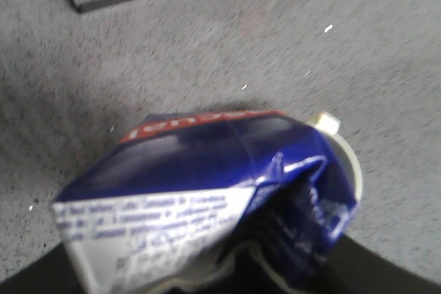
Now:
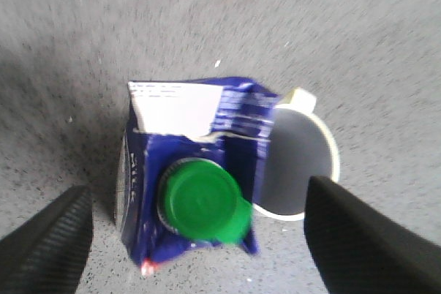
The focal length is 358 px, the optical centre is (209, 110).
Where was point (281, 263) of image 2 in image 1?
hidden
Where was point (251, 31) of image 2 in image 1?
[275, 61]
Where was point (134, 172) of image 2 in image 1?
moved
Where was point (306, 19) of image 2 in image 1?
[325, 52]
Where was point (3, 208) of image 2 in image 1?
[47, 205]
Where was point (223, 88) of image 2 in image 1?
moved
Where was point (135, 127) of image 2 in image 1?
moved
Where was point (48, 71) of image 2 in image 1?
[94, 85]
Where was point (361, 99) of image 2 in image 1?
[376, 127]
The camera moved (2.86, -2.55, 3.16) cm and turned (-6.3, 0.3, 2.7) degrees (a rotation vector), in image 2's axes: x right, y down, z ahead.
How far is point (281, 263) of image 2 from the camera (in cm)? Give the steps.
Same point in image 1: hidden, so can't triangulate
Depth ≈ 34.9 cm
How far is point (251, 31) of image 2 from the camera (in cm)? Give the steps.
Same point in image 1: (275, 61)
Lens distortion: small
Without the rotation = (275, 61) rotated by (6.3, -0.3, -2.7) degrees = (271, 17)
Disparity in x = 271 - 251 = 20 px
Pixels from centre = 271 - 209 = 62 px
Depth = (focal length × move right - pixels from centre × move ahead) / disparity = (358 × 2.86 - 62 × 3.16) / 20 = (1023.88 - 195.92) / 20 = 827.96 / 20 = 41.4 cm
